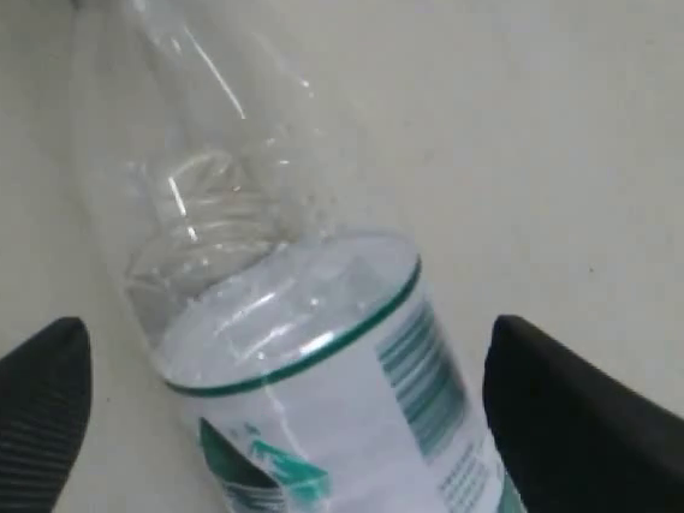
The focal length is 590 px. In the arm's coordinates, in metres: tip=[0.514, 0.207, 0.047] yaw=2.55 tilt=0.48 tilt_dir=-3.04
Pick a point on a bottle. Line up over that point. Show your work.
Bottle: pixel (275, 296)
Going straight down, the gripper lands at: (294, 357)
Gap right in the picture ≈ -0.005 m
Gap up in the picture ≈ 0.013 m
Picture right, in the arm's axes = (cos(yaw), sin(yaw)) = (cos(2.55), sin(2.55)) = (-0.830, 0.558)
Picture up, in the arm's axes = (-sin(yaw), cos(yaw)) = (-0.558, -0.830)
Move = gap right * picture right + gap up * picture up = -0.005 * (-0.830, 0.558) + 0.013 * (-0.558, -0.830) = (-0.003, -0.014) m
Target = tip + move = (0.514, 0.207) + (-0.003, -0.014) = (0.511, 0.193) m
Length of the move = sqrt((-0.003)^2 + (-0.014)^2) = 0.014 m
Lined up to begin with (within 0.02 m)? 0.014 < 0.02, so yes
